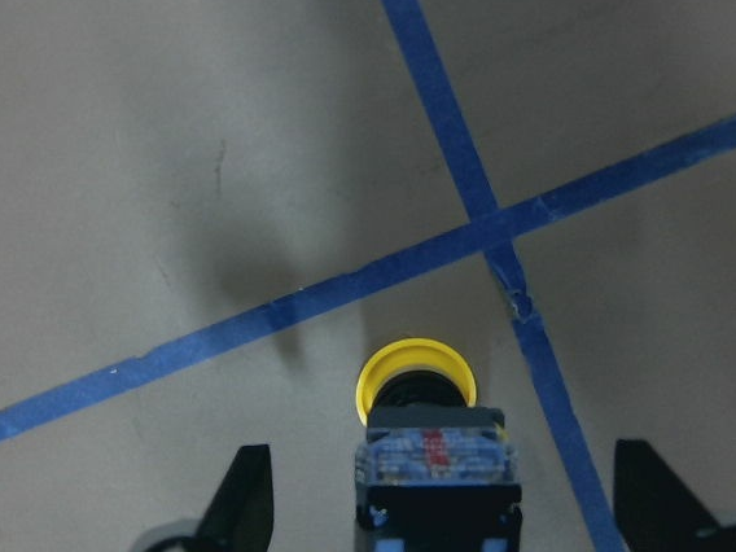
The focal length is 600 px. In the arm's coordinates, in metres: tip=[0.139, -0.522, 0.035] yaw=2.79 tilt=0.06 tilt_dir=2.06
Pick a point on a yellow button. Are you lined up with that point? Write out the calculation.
Yellow button: pixel (417, 354)
Going straight down, the gripper lands at: (439, 458)
Gap right in the picture ≈ -0.002 m
Gap up in the picture ≈ 0.016 m
Picture right, in the arm's axes = (cos(yaw), sin(yaw)) = (cos(2.79), sin(2.79)) = (-0.939, 0.344)
Picture up, in the arm's axes = (-sin(yaw), cos(yaw)) = (-0.344, -0.939)
Move = gap right × picture right + gap up × picture up = -0.002 × (-0.939, 0.344) + 0.016 × (-0.344, -0.939) = (-0.004, -0.016) m
Goal = tip + move = (0.139, -0.522) + (-0.004, -0.016) = (0.135, -0.538) m
Distance to move = √((-0.004)² + (-0.016)²) = 0.016 m
Lined up (within 0.02 m)? 0.016 < 0.02, so yes
